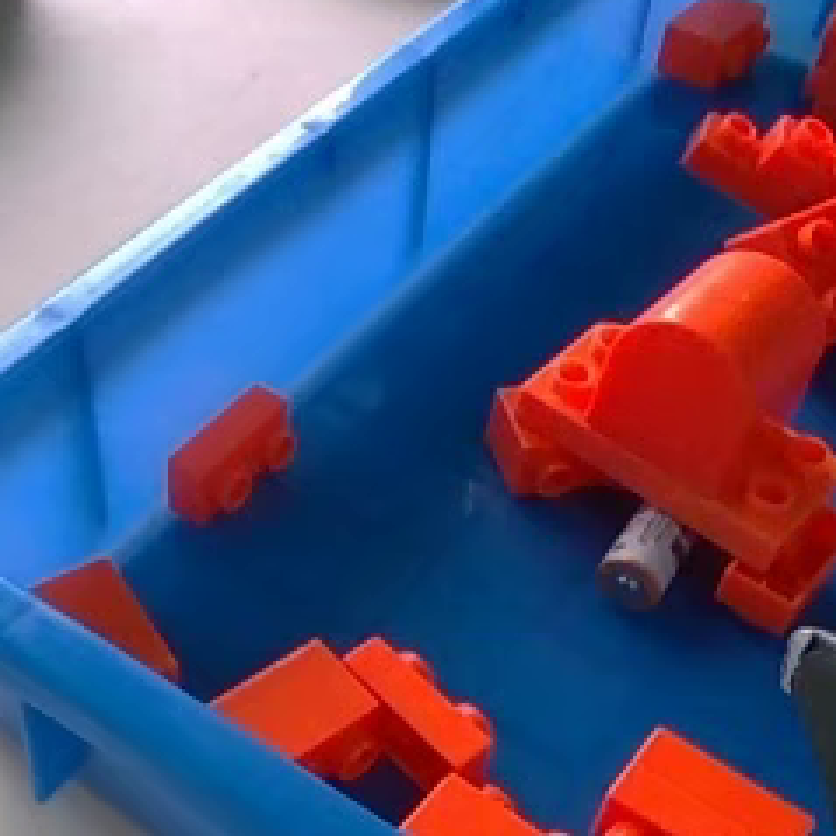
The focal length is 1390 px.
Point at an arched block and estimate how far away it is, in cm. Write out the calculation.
Location: (701, 390)
Edge pixels: (637, 453), (791, 267)
Apparent size = √((791 - 637)² + (453 - 267)²) = 241 px
Real size ≈ 4.3 cm
Depth = focal length × real size / apparent size = 1390 × 4.3 / 241 = 24.8 cm
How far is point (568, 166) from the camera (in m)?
0.366
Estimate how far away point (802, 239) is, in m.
0.299
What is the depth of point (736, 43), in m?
0.387
